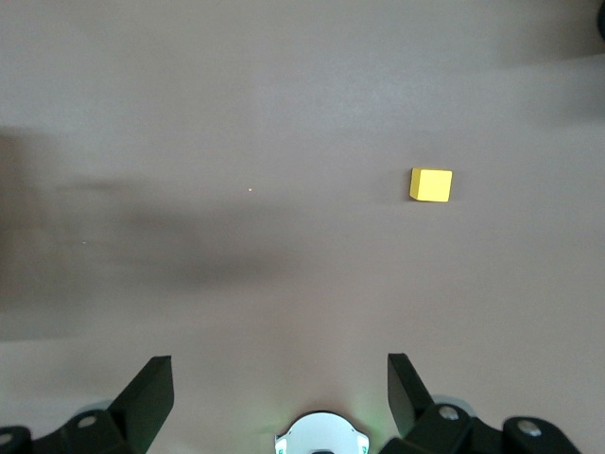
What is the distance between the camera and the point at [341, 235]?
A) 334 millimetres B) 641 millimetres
B
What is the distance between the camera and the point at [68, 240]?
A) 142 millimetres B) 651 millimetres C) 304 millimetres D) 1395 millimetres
B
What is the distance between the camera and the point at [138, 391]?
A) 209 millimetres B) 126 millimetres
B
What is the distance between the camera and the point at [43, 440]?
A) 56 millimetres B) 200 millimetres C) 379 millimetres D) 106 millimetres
D
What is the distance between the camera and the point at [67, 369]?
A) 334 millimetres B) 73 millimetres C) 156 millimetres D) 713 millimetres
D
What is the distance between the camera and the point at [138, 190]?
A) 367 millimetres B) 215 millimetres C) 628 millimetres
C
